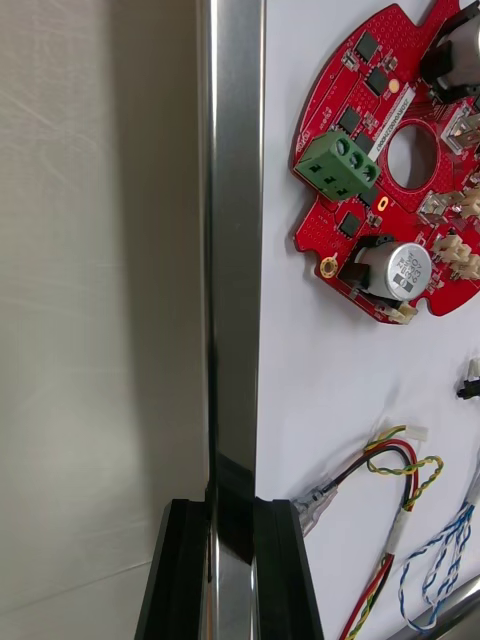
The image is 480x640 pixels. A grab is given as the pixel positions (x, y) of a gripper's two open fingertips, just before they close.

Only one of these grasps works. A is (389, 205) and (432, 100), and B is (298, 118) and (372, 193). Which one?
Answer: B

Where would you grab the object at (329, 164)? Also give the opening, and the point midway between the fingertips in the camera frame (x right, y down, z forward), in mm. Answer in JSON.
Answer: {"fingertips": [[306, 217], [362, 117]], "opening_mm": 34, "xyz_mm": [31, -46, 118]}

